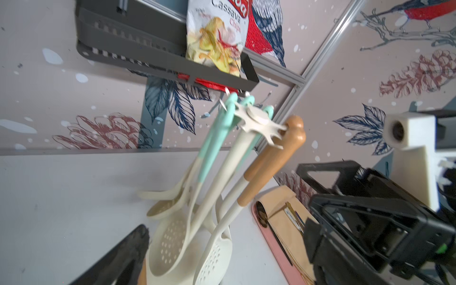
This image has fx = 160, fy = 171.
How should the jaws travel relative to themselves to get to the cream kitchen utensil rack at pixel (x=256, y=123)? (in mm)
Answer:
right: 32, then up: 24, then forward: 99
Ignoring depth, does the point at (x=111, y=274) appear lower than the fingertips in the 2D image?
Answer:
yes
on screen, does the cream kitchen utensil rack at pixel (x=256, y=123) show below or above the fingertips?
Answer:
above
